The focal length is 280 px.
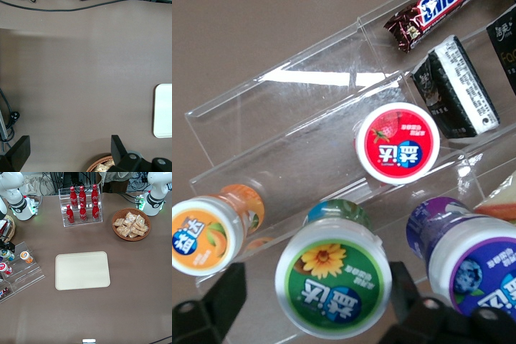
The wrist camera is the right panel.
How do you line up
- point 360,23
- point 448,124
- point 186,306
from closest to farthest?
point 186,306 < point 448,124 < point 360,23

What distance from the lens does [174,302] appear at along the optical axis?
36.9cm

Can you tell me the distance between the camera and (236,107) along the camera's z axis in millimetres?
343

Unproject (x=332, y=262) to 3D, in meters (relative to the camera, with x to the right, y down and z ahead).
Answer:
(-0.005, 0.041, 0.125)

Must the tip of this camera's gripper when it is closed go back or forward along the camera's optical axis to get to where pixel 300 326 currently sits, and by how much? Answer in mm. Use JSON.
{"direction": "back", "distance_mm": 27}

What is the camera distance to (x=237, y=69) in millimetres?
338

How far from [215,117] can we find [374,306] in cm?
30.9

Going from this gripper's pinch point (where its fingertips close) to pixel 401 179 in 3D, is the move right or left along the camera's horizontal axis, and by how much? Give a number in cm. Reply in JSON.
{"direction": "right", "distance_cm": 5.2}

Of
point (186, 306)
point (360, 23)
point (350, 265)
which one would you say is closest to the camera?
point (186, 306)

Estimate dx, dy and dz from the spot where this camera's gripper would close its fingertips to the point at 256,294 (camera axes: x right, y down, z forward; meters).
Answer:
(-0.105, 0.111, 0.212)

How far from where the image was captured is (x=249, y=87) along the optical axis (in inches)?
13.38

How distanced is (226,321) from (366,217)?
10.4 cm

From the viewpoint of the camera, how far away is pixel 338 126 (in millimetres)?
344

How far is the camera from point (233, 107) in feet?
1.12

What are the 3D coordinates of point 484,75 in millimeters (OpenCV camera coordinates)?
(168, -116, 331)

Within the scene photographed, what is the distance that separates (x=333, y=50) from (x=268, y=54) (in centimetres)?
8.0

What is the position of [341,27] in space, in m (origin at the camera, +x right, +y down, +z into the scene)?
(-0.003, -0.175, 0.332)

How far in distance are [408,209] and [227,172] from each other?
0.24 metres

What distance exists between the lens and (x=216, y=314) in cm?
10.6

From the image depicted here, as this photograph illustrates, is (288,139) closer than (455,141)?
No

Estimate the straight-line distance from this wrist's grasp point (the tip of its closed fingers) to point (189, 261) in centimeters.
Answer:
10.0

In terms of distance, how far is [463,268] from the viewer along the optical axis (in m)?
0.13

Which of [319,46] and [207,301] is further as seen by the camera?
[319,46]

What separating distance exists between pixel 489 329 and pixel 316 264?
70 millimetres

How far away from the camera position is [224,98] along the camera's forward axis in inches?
13.45

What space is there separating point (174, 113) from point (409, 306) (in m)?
0.36

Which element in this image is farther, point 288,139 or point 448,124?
point 288,139
